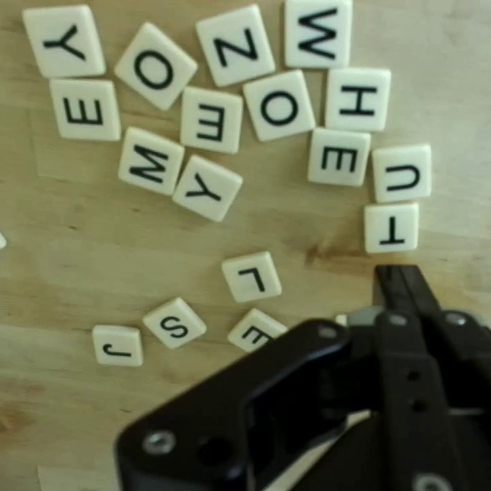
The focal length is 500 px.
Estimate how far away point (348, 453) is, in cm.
8.6
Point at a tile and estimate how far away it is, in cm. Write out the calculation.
Position in the image: (232, 33)
Edge pixels: (204, 56), (266, 37)
Size in the image = √((266 − 204)² + (56 − 37)²) = 65 px
Actual size ≈ 1.9 cm
Distance = focal length × actual size / size in the image = 500 × 1.9 / 65 = 14.6 cm
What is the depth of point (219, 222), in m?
0.180
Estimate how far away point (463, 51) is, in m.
0.150
